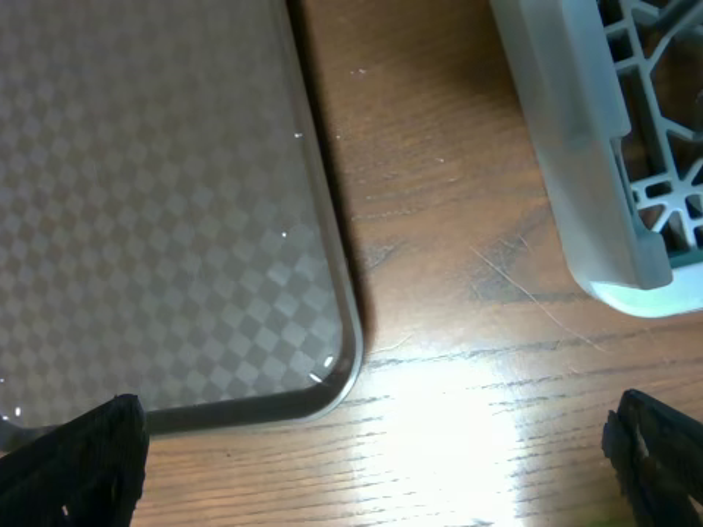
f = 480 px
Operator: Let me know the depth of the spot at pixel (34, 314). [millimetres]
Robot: 320 millimetres
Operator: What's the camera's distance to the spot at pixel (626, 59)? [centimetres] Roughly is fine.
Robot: 19 centimetres
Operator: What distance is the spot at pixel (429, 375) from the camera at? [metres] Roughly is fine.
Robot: 0.25 metres
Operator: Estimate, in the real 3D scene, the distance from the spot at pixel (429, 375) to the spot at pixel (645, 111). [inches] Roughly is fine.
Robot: 6 inches
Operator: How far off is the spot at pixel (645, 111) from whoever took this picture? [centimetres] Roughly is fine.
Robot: 20 centimetres
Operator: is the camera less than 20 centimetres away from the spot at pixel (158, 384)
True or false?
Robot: false
